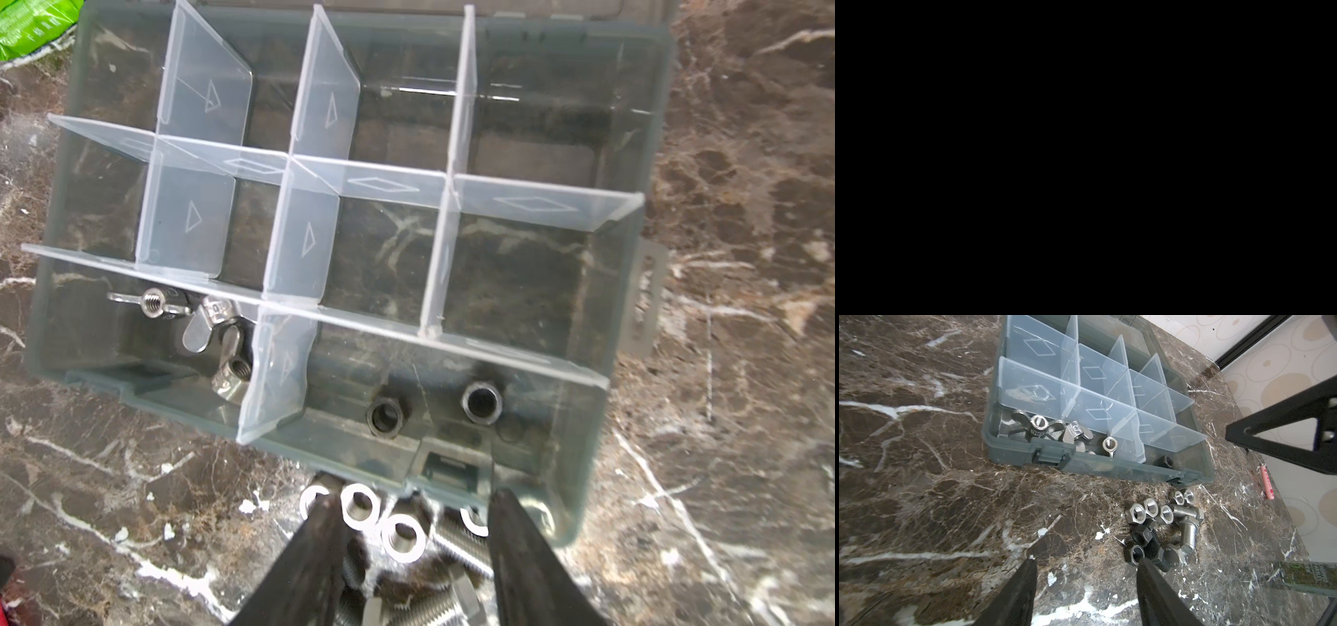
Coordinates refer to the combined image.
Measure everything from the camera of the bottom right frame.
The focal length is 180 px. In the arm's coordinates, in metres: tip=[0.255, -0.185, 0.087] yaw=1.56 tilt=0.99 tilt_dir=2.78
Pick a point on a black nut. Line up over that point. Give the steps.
Black nut: at (1137, 553)
Going straight down, the gripper lands at: (1043, 565)
Error right in the picture ≈ 0.108 m
Error up in the picture ≈ 0.010 m
Picture right, in the arm's axes = (cos(yaw), sin(yaw)) = (cos(1.56), sin(1.56)) = (0.011, 1.000)
Picture up, in the arm's axes = (-sin(yaw), cos(yaw)) = (-1.000, 0.011)
Move = error right × picture right + error up × picture up = 0.108 × (0.011, 1.000) + 0.010 × (-1.000, 0.011) = (-0.009, 0.108) m
Target = tip + move = (0.255, -0.185) + (-0.009, 0.108) = (0.246, -0.077) m
Distance to move = √((-0.009)² + 0.108²) = 0.108 m
Lined up before moving (within 0.02 m)? 0.108 ≥ 0.02, so no
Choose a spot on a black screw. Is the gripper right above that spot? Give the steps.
Black screw: at (1154, 551)
Going straight down, the gripper lands at: (1043, 565)
Error right in the picture ≈ 0.122 m
Error up in the picture ≈ 0.011 m
Picture right, in the arm's axes = (cos(yaw), sin(yaw)) = (cos(1.56), sin(1.56)) = (0.011, 1.000)
Picture up, in the arm's axes = (-sin(yaw), cos(yaw)) = (-1.000, 0.011)
Move = error right × picture right + error up × picture up = 0.122 × (0.011, 1.000) + 0.011 × (-1.000, 0.011) = (-0.010, 0.122) m
Target = tip + move = (0.255, -0.185) + (-0.010, 0.122) = (0.245, -0.063) m
Distance to move = √((-0.010)² + 0.122²) = 0.122 m
Lined up (within 0.02 m)? 0.122 ≥ 0.02, so no
